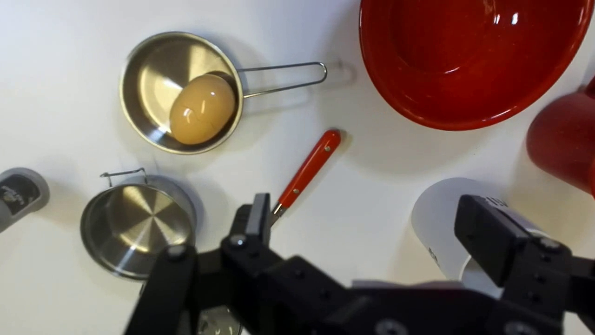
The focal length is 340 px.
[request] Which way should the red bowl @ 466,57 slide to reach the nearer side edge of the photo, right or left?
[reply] right
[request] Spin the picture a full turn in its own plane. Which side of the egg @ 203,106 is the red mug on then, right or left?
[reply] right
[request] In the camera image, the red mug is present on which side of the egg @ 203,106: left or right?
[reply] right
